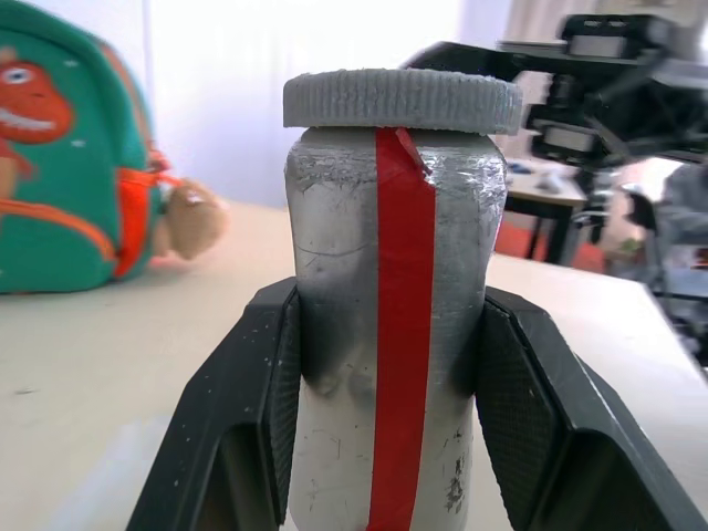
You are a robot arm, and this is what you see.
Q1. Is the camera more than 0.09 m away from the surface at (406,112)? (Y/N)
A1. N

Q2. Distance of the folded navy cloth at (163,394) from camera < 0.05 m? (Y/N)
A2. no folded navy cloth in view

Q3. Does this frame include the lid? (Y/N)
A3. Y

